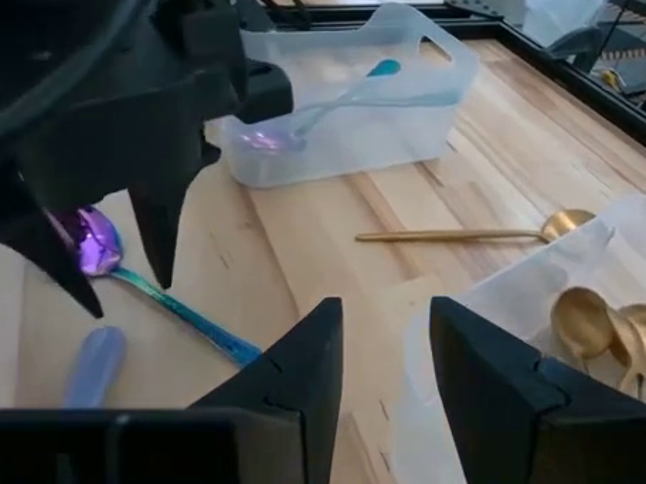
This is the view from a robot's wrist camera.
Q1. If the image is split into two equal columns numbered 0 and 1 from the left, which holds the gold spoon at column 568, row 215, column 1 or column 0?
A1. column 1

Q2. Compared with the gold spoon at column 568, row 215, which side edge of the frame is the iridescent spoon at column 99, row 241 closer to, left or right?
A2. left

